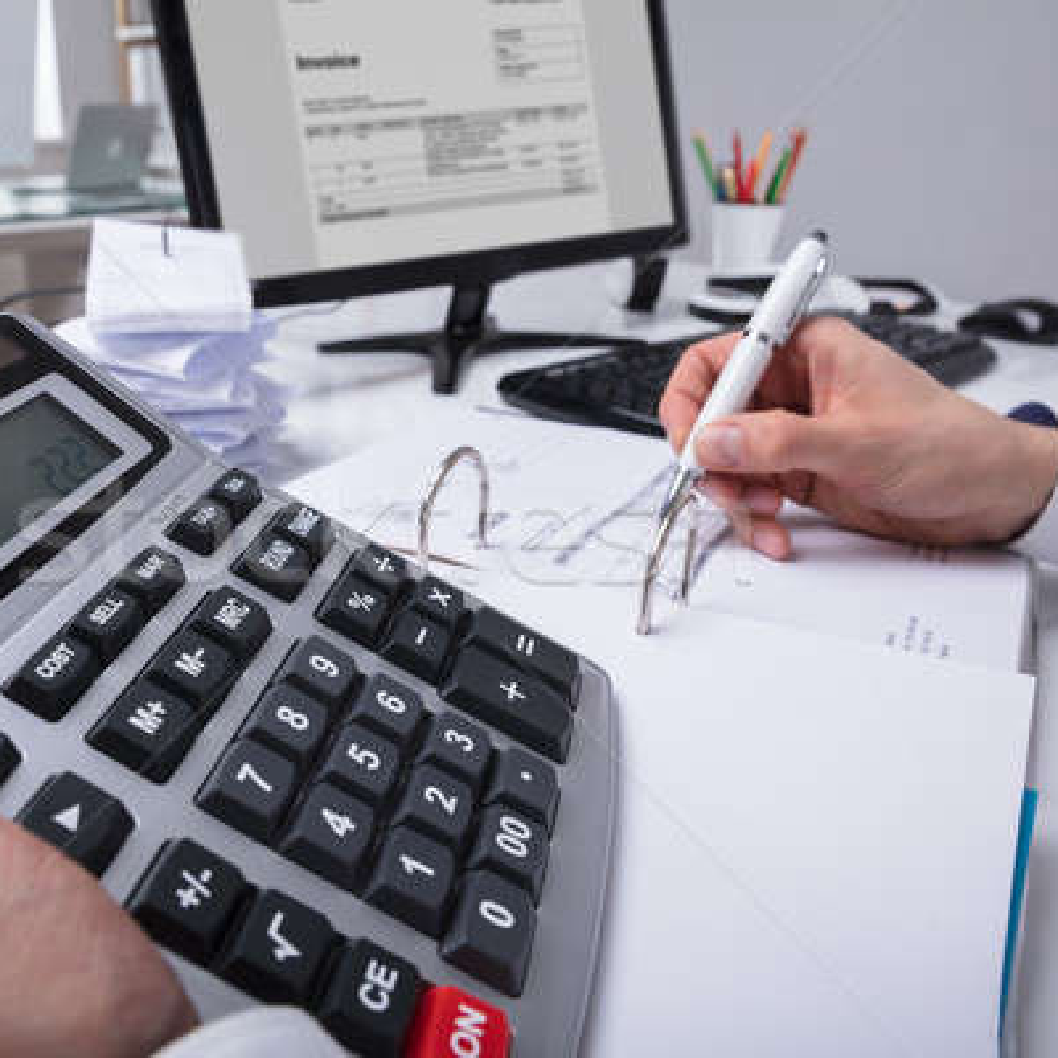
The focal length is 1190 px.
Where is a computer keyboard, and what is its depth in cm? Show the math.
Location: (654, 363)
Endpoints: (501, 395), (982, 342)
Apparent span = sqrt((982 - 501)^2 + (395 - 342)^2) = 484 px
Actual span ≈ 33.1 cm
Depth = focal length * actual span / apparent span = 1190 * 33.1 / 484 = 81.4 cm
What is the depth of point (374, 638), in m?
0.417
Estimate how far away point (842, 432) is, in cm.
60.1
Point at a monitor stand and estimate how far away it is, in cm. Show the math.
Location: (466, 337)
Endpoints: (318, 347), (630, 339)
Apparent span = sqrt((630 - 318)^2 + (347 - 339)^2) = 312 px
Actual span ≈ 25.2 cm
Depth = focal length * actual span / apparent span = 1190 * 25.2 / 312 = 96.1 cm
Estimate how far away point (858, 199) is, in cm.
129.6
